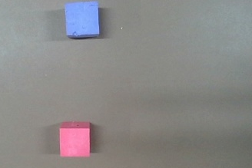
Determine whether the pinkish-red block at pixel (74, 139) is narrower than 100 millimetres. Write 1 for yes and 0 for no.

1

